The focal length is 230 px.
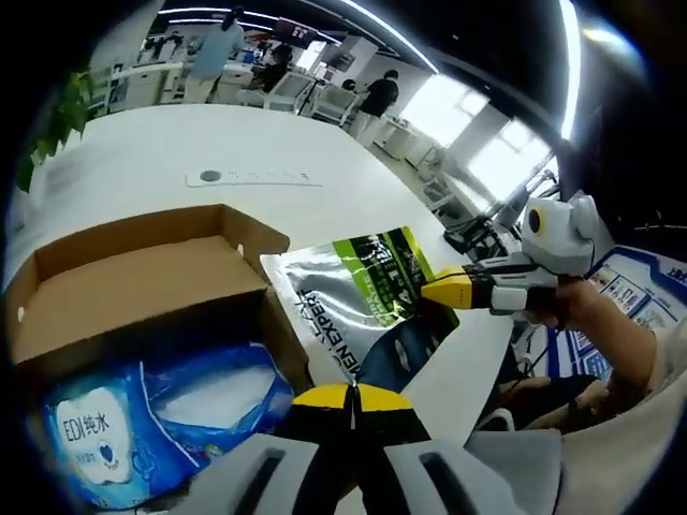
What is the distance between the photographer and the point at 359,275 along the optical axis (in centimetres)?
17.0

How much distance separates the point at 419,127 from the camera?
386.1 cm

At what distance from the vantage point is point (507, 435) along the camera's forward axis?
0.23 m

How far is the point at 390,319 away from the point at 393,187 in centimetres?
65.6

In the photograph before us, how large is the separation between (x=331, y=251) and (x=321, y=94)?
310.4 centimetres

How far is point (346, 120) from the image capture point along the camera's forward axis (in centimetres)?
277.4

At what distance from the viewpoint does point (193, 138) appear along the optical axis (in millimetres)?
353

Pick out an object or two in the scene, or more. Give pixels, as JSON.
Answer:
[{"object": "open cardboard shoe box", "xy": [140, 231]}]

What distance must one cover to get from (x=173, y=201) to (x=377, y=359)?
0.35 metres

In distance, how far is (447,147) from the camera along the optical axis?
3687mm

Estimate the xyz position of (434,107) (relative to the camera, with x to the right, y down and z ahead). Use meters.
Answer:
(1.677, -3.638, 3.524)

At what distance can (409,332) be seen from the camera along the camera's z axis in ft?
0.58

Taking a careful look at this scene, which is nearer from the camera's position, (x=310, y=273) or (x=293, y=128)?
(x=310, y=273)

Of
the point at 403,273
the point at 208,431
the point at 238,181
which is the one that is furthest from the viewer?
the point at 238,181

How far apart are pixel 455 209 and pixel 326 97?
2.15 metres

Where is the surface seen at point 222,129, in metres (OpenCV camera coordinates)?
(-0.359, -0.412, 0.435)

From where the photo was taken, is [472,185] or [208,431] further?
[472,185]

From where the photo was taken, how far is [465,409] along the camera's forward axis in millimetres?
299
